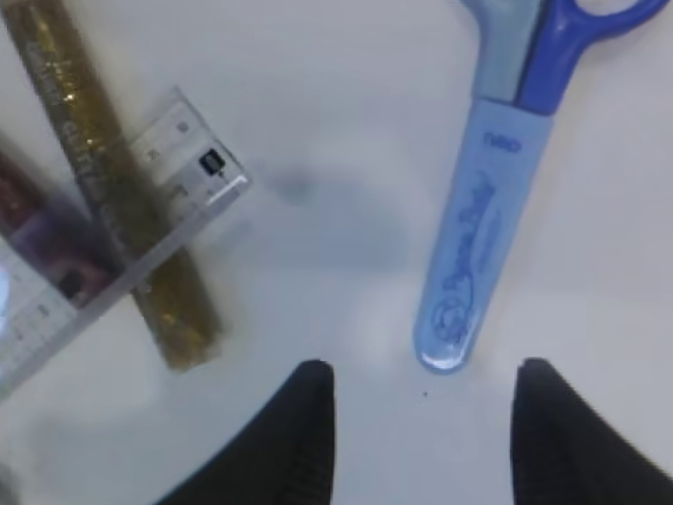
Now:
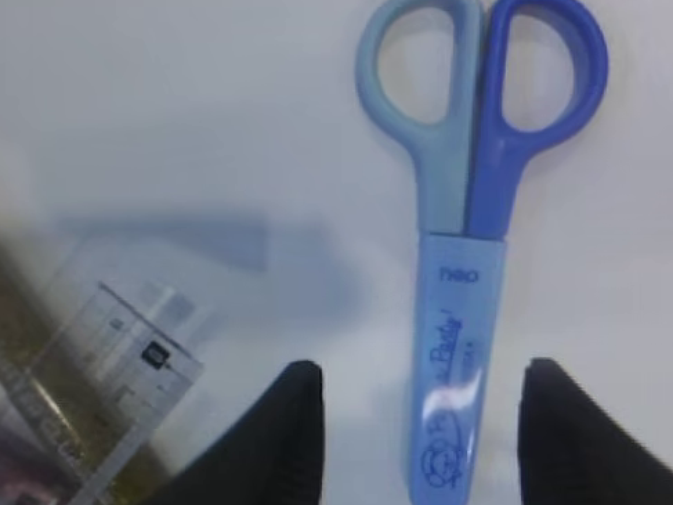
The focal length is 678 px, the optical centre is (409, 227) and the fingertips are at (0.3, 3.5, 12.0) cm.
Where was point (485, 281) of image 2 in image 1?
[526, 153]
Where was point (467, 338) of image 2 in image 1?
[497, 206]
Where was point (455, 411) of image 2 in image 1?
[472, 273]
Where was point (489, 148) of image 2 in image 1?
[554, 24]
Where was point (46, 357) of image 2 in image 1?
[117, 148]
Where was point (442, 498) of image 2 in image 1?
[444, 348]
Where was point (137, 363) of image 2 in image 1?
[195, 166]
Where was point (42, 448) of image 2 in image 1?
[96, 231]
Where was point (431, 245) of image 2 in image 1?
[481, 110]
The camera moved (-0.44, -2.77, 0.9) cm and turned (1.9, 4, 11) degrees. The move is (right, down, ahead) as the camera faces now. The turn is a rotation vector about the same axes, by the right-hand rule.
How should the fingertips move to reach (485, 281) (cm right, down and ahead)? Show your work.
In image 1: (526, 153)
Lens distortion: small
Corrected for the turn = (526, 153) rotated by (-1.9, -4, -11) degrees = (464, 160)
Parallax in y = 160 - 281 = -121 px
Pixels from centre = 160 - 227 = -67 px
Depth = (focal length × move down - pixels from centre × move ahead) / parallax = (678 × (-2.77) - (-67) × 0.9) / (-121) = (-1878.06 - (-60.3)) / (-121) = -1817.76 / (-121) = 15.0 cm
Right of the camera = (x - centre x) × depth / focal length = (485 - 409) × 15.0 / 678 = 1.7 cm
Down from the camera = (y - centre y) × depth / focal length = (281 - 227) × 15.0 / 678 = 1.2 cm
Offset = (right, down, depth) - fingertips = (1.7, 1.2, 15.0) - (0.3, 3.5, 12.0) = (1.4, -2.3, 3.0) cm
Would the fingertips close on that exact spot? no
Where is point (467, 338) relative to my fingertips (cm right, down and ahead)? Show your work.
In image 1: (497, 206)
Lens distortion: small
Corrected for the turn = (497, 206) rotated by (-1.9, -4, -11) degrees = (446, 217)
Parallax in y = 217 - 338 = -121 px
Pixels from centre = 217 - 227 = -10 px
Depth = (focal length × move down - pixels from centre × move ahead) / parallax = (678 × (-2.77) - (-10) × 0.9) / (-121) = (-1878.06 - (-9)) / (-121) = -1869.06 / (-121) = 15.4 cm
Right of the camera = (x - centre x) × depth / focal length = (467 - 409) × 15.4 / 678 = 1.3 cm
Down from the camera = (y - centre y) × depth / focal length = (338 - 227) × 15.4 / 678 = 2.5 cm
Offset = (right, down, depth) - fingertips = (1.3, 2.5, 15.4) - (0.3, 3.5, 12.0) = (1.0, -1.0, 3.4) cm
Would the fingertips close on that exact spot? no
